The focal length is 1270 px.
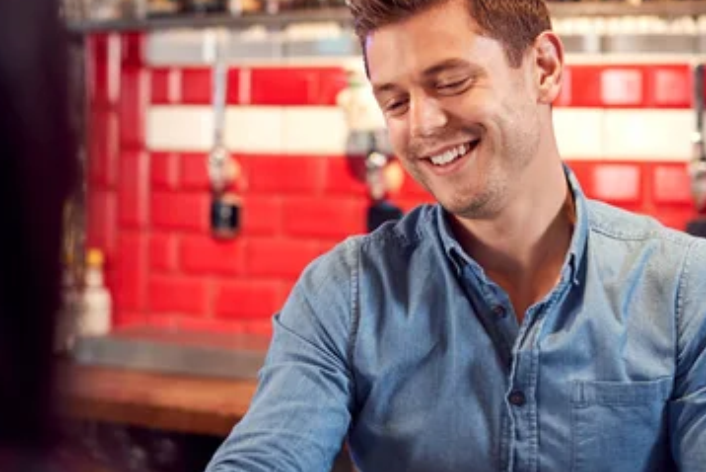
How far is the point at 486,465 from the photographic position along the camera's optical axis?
1617mm

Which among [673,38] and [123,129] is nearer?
[673,38]

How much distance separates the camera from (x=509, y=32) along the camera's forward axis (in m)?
1.71

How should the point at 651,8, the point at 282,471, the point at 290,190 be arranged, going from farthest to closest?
the point at 290,190 > the point at 651,8 > the point at 282,471

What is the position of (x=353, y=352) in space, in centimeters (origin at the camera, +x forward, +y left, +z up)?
(168, 0, -15)

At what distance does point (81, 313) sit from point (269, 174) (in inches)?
28.5

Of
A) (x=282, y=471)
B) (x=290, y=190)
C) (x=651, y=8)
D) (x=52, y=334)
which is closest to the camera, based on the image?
(x=52, y=334)

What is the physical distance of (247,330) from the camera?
3866mm

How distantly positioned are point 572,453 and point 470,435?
131mm

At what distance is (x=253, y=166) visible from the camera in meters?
3.83

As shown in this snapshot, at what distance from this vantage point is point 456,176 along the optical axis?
167 cm

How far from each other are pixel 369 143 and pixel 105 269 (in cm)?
105

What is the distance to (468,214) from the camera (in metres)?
1.69

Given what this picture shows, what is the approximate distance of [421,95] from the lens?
1.67 meters

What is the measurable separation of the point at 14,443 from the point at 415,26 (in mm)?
1169

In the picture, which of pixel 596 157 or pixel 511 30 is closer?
pixel 511 30

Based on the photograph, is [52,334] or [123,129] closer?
[52,334]

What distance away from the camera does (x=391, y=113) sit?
5.65 ft

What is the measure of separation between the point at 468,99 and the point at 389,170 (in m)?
1.86

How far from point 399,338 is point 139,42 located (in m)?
2.53

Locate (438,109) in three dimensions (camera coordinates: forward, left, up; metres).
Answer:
(1.67, -0.11, 0.17)

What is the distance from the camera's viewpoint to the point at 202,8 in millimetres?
3769

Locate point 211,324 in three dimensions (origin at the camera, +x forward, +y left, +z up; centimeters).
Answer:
(392, 43, -27)
